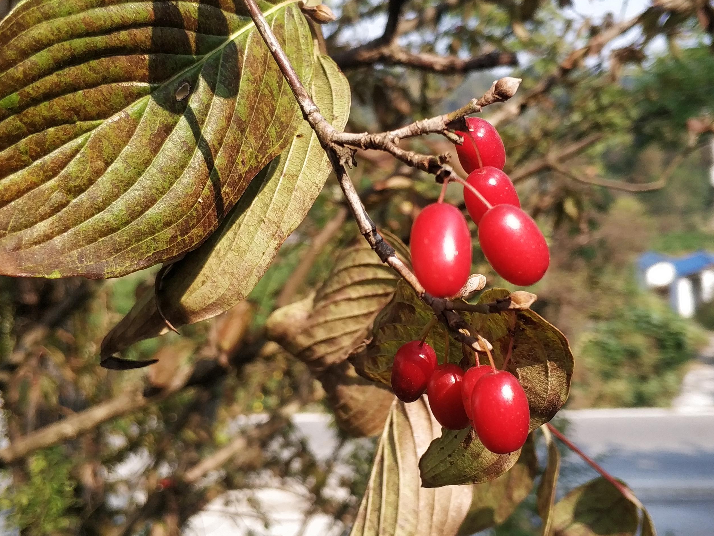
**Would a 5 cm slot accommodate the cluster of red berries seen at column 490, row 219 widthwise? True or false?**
True.

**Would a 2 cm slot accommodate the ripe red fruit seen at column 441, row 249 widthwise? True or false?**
True.

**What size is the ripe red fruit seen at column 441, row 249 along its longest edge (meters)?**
I'd guess 0.014 m.

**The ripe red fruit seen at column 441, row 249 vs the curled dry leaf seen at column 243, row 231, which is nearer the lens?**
That would be the ripe red fruit.

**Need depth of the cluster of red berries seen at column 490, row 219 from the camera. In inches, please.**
The depth is 5.5 in.

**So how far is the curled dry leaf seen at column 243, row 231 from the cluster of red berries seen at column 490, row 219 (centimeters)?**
Roughly 4.7 cm in a straight line.

